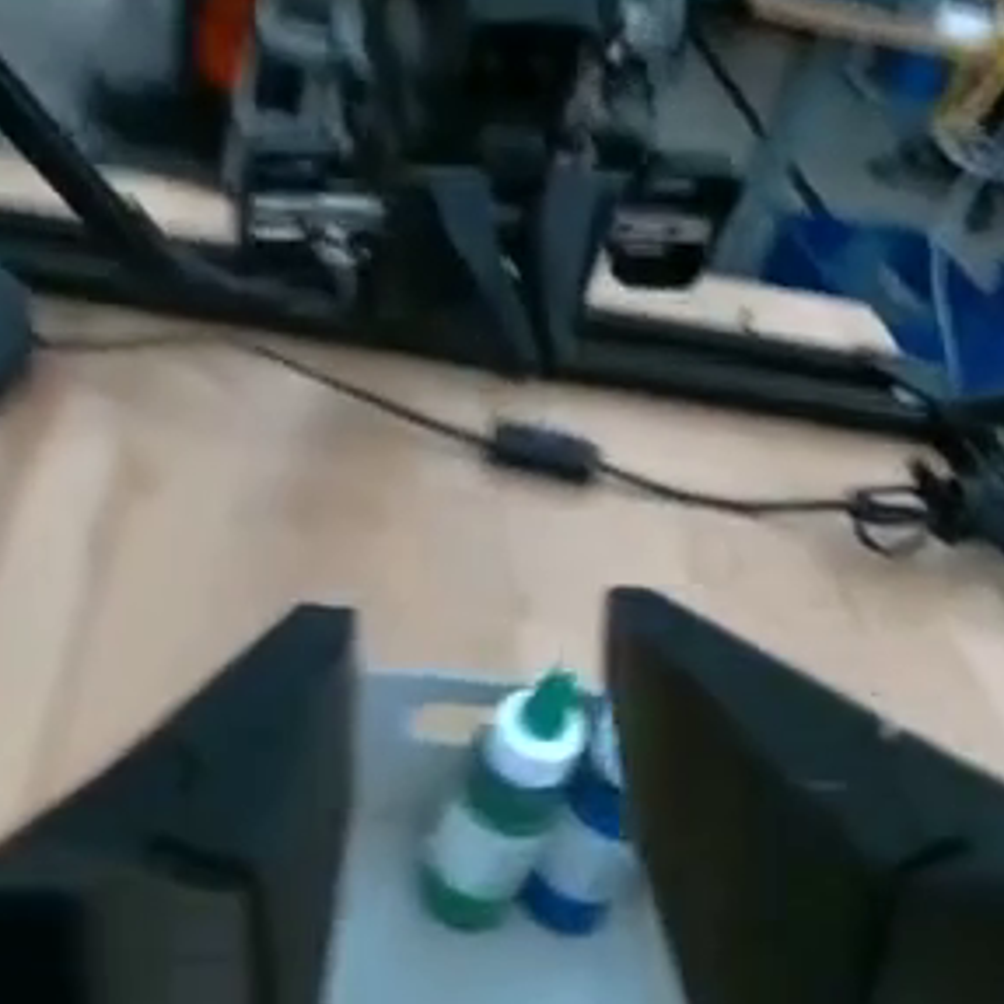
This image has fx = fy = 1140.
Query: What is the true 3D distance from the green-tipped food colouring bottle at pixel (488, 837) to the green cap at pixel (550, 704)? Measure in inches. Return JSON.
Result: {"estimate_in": 2.1}
